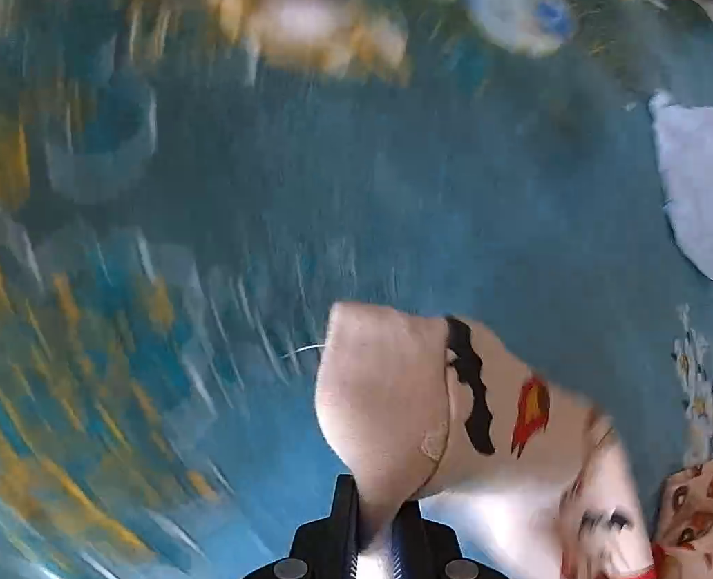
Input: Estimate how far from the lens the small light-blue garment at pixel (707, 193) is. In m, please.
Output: 0.347m
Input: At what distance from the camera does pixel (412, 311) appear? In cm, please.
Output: 21.1cm
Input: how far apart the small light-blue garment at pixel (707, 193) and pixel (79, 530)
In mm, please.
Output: 594mm
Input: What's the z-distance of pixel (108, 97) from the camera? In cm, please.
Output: 17.1cm
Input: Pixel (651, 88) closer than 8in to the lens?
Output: No
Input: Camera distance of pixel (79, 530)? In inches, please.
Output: 5.2in
